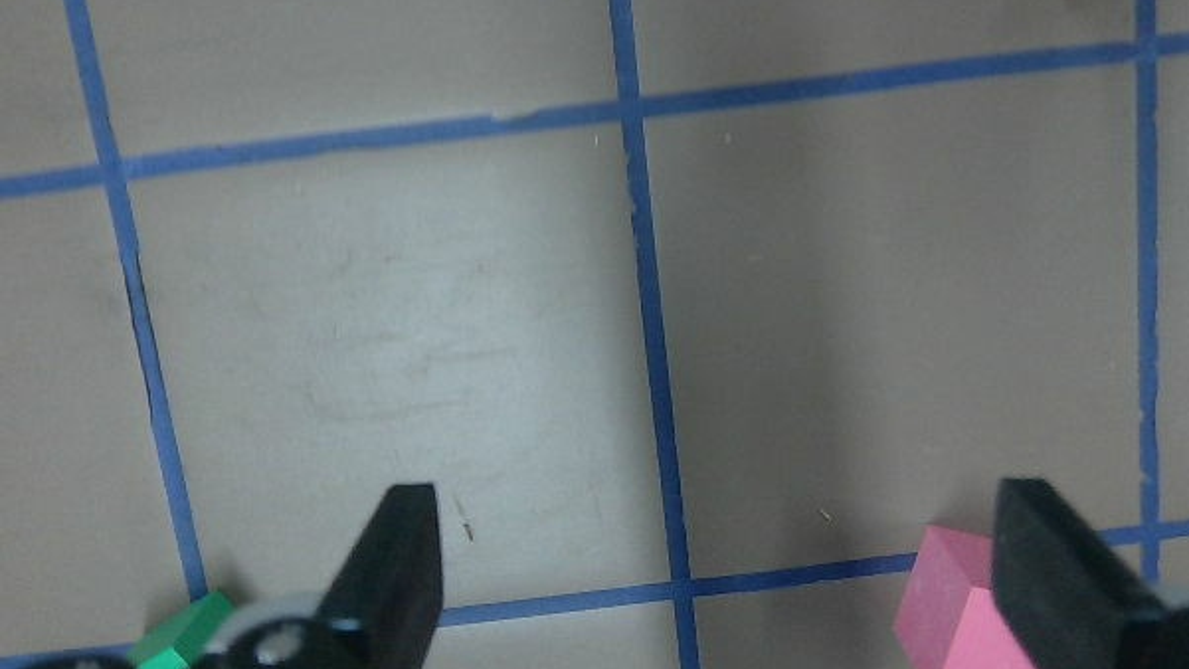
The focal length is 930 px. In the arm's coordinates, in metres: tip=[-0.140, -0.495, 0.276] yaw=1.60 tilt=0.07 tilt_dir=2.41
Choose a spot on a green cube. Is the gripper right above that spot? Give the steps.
Green cube: pixel (173, 646)
Where the gripper would land: (660, 260)
Gap right in the image ≈ -0.223 m
Gap up in the image ≈ -0.166 m
Image right, in the arm's axes = (cos(yaw), sin(yaw)) = (cos(1.60), sin(1.60)) = (-0.029, 1.000)
Image up, in the arm's axes = (-sin(yaw), cos(yaw)) = (-1.000, -0.029)
Move = gap right × image right + gap up × image up = -0.223 × (-0.029, 1.000) + (-0.166) × (-1.000, -0.029) = (0.172, -0.218) m
New position = tip + move = (-0.140, -0.495) + (0.172, -0.218) = (0.032, -0.713) m
Length of the move = √(0.172² + (-0.218)²) = 0.278 m
Lined up (within 0.02 m)? 0.278 ≥ 0.02, so no
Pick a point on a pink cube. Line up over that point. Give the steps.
Pink cube: pixel (970, 662)
Where the gripper would land: (660, 260)
Gap right in the image ≈ 0.133 m
Gap up in the image ≈ -0.174 m
Image right, in the arm's axes = (cos(yaw), sin(yaw)) = (cos(1.60), sin(1.60)) = (-0.029, 1.000)
Image up, in the arm's axes = (-sin(yaw), cos(yaw)) = (-1.000, -0.029)
Move = gap right × image right + gap up × image up = 0.133 × (-0.029, 1.000) + (-0.174) × (-1.000, -0.029) = (0.170, 0.138) m
New position = tip + move = (-0.140, -0.495) + (0.170, 0.138) = (0.030, -0.357) m
Length of the move = √(0.170² + 0.138²) = 0.219 m
Lined up before the move (within 0.02 m)? 0.219 ≥ 0.02, so no
